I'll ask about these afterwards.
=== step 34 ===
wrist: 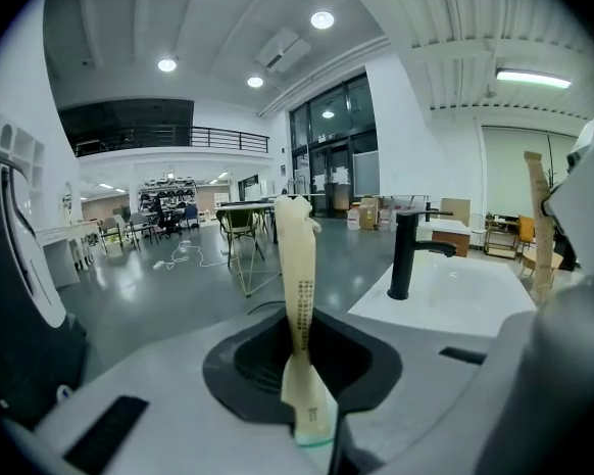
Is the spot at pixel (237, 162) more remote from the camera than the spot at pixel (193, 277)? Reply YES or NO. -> YES.
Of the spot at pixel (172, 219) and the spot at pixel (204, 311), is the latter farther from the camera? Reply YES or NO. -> NO.
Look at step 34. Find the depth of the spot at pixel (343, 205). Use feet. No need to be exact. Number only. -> 16
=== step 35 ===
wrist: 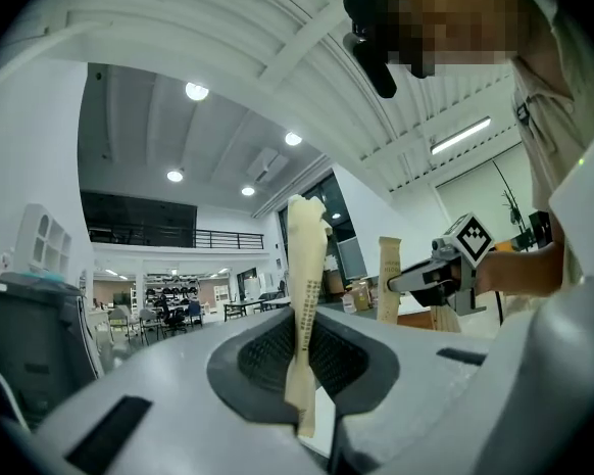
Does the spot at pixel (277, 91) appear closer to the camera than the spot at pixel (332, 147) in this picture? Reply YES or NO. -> YES.
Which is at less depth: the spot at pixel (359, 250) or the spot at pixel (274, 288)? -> spot at pixel (359, 250)
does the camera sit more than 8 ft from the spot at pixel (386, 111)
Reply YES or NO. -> NO.
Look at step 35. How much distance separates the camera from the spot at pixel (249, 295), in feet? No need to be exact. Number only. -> 27
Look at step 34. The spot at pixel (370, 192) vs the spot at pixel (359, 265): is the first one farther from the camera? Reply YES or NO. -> YES.
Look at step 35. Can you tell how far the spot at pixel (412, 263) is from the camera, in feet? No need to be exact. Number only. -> 11
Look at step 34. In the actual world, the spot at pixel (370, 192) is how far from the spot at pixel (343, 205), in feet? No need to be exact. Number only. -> 3
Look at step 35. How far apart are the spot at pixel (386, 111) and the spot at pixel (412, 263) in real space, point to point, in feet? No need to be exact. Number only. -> 11
